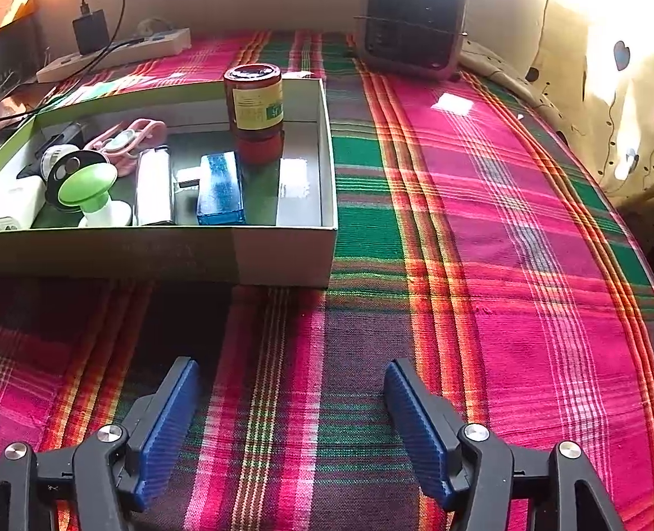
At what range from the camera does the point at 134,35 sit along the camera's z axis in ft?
1.21

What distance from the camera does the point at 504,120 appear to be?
0.981ft

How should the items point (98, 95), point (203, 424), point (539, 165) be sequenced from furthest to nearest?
point (98, 95)
point (539, 165)
point (203, 424)

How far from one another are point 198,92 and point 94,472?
0.23 metres

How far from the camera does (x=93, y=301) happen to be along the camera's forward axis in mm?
132

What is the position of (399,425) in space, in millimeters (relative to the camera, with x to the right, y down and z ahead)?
(24, 51, 102)

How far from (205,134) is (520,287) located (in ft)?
0.72

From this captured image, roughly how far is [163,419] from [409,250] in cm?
13.1

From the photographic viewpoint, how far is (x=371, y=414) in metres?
0.12

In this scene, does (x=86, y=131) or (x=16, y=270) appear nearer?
(x=16, y=270)

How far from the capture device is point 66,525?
0.07 meters

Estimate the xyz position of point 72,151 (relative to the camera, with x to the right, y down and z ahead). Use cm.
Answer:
(-15.5, -7.3, 16.3)

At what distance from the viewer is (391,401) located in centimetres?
11.1

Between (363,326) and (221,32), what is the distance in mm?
540

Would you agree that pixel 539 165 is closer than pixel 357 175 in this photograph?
No

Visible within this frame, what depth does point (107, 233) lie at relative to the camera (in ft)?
0.38

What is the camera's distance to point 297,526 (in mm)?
87

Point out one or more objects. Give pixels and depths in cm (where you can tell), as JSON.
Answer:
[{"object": "small grey heater", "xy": [414, 20], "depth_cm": 28.8}, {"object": "blue box", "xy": [220, 187], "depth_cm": 16.0}, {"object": "heart-print fabric", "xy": [639, 85]}, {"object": "open grey-green cardboard box", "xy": [135, 254], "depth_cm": 12.5}, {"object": "red jar", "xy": [254, 110], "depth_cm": 16.8}]
